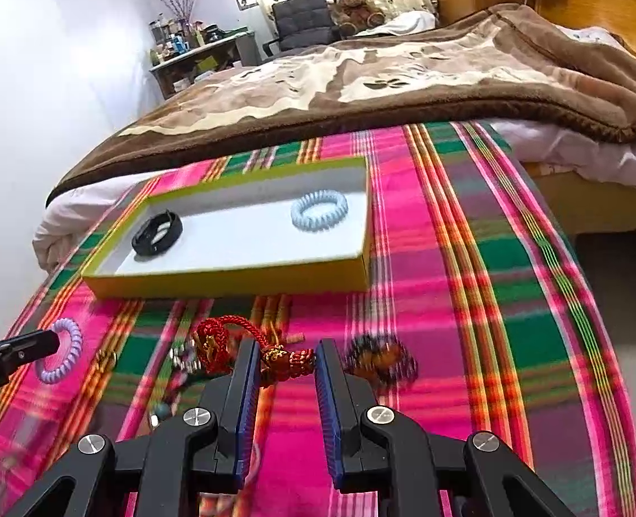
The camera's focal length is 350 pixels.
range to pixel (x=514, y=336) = 18 cm
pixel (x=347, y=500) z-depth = 14 cm
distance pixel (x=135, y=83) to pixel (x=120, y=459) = 258 cm
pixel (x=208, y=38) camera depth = 221 cm
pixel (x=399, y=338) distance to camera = 20 cm
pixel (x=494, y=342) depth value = 19 cm
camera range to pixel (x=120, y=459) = 6 cm
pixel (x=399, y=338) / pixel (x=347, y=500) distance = 10 cm
